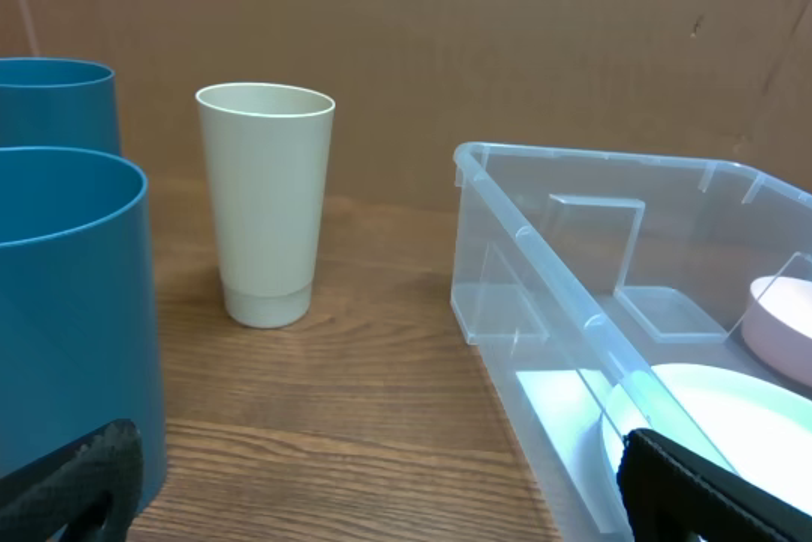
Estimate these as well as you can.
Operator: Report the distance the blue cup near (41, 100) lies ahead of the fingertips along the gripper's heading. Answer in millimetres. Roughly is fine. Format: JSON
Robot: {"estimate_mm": 235}
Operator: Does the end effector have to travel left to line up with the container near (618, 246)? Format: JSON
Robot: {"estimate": false}
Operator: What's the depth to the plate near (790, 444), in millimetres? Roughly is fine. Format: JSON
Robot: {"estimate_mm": 281}
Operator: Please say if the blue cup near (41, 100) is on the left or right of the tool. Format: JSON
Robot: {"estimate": "left"}
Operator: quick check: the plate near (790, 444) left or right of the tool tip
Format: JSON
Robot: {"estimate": "right"}
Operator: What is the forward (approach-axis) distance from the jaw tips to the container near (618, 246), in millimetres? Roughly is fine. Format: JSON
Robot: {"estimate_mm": 337}
